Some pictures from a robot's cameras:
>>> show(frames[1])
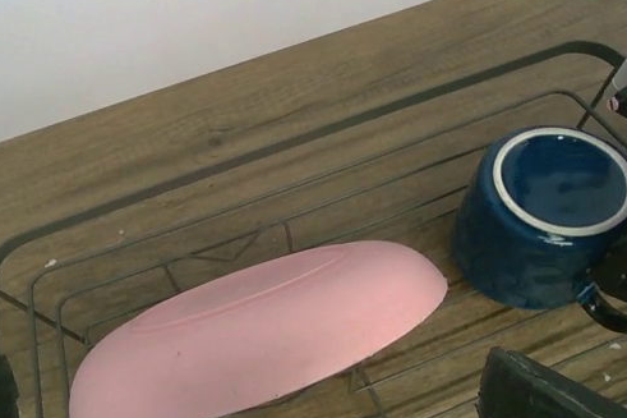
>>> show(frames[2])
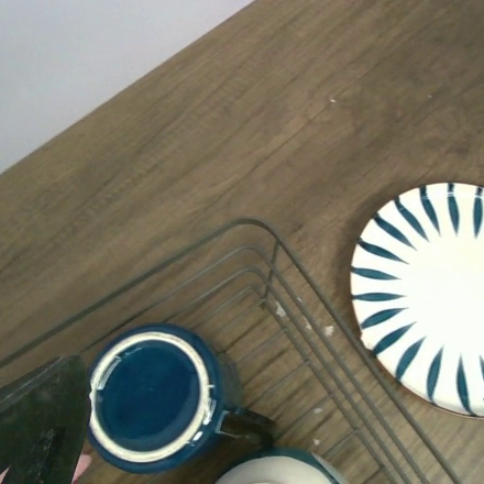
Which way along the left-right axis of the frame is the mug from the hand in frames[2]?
left
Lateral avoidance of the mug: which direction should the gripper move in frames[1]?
left
